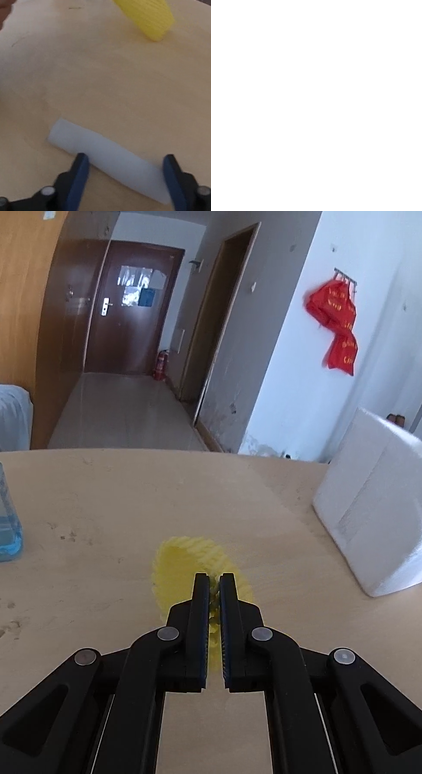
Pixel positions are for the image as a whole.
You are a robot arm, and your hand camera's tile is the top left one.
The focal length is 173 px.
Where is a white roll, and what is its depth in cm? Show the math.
Pixel: (108, 161)
Edges: (106, 173), (121, 146)
Apparent size = √((121 − 106)² + (173 − 146)²) = 31 px
Real size ≈ 2.3 cm
Depth = focal length × real size ÷ apparent size = 173 × 2.3 ÷ 31 = 12.8 cm
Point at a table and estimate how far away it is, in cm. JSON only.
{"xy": [97, 91], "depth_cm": 16.4}
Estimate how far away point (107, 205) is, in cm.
10.8
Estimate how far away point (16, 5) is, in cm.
31.7
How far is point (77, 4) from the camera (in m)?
0.292
